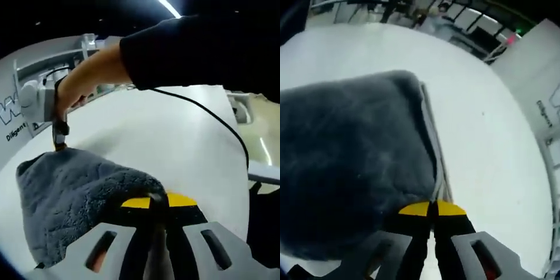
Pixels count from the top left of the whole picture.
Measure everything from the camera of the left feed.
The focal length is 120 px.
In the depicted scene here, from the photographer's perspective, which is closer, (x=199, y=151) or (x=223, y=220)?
(x=223, y=220)

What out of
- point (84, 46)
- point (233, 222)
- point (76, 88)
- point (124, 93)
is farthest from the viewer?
point (84, 46)

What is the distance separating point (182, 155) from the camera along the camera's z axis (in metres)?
0.170

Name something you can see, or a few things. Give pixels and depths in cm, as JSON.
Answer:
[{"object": "white table", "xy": [161, 134], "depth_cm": 24.0}]

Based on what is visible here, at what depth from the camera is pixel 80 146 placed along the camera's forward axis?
0.992 feet

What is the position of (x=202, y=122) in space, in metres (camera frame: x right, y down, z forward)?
(0.130, -0.037, 0.237)

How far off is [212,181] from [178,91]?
52.3 centimetres

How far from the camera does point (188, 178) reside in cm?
13.5

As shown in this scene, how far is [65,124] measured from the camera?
20.4 cm

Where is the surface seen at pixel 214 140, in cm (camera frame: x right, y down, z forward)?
(12.2, 0.1, 17.6)

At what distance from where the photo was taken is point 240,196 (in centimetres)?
8.5

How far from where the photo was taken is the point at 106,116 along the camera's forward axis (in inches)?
18.52

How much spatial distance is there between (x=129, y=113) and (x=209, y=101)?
0.897 feet

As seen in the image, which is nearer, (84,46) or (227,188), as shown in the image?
(227,188)

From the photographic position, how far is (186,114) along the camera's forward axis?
291 mm

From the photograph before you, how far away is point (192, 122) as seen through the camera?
24.8 centimetres

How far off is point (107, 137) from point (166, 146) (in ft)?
0.515

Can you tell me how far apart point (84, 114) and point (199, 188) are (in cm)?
70.8
